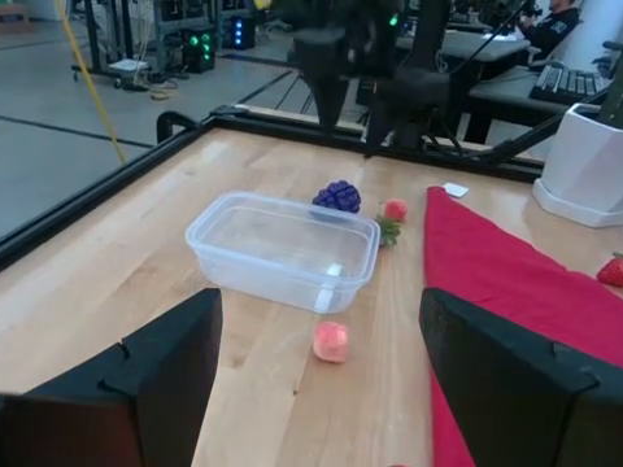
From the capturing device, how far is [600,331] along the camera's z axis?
1.337 ft

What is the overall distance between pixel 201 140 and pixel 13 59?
16.807 feet

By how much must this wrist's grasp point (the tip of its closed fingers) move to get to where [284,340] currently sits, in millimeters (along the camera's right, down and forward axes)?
(-26, 69, 237)

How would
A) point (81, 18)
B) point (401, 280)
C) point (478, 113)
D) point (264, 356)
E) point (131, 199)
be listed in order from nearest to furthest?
point (264, 356), point (401, 280), point (131, 199), point (478, 113), point (81, 18)

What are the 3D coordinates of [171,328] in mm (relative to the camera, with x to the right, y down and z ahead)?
(-27, 18, 79)

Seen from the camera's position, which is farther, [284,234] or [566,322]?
[284,234]

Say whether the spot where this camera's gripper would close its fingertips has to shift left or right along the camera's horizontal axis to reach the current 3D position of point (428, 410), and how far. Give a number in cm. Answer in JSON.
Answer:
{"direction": "right", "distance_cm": 8.1}

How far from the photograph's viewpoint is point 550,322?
16.08 inches

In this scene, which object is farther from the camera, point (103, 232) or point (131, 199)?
point (131, 199)

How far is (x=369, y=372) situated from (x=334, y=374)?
2.8 cm

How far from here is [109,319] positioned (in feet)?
1.124

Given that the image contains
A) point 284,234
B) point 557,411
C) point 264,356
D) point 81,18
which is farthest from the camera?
point 81,18

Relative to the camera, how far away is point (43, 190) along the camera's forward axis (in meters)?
2.249

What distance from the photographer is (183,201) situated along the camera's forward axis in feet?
1.746

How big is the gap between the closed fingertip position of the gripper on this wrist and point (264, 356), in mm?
237

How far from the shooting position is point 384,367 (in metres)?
0.335

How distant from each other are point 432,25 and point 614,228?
1.270 feet

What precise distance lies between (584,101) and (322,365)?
1.964 feet

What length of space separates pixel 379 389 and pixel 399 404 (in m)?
0.017

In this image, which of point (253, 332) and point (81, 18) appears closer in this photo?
point (253, 332)

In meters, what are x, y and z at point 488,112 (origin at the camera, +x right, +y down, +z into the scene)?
(0.438, -0.301, 1.070)

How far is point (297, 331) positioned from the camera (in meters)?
0.358

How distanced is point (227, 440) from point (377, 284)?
0.219 meters

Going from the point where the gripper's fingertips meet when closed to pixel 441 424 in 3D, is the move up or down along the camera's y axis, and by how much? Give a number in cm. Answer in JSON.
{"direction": "down", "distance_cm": 11.1}

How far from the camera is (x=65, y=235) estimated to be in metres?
0.436

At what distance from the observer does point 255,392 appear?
11.84 inches

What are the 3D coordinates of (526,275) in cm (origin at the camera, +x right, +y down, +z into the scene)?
(23.3, 4.6, 47.1)
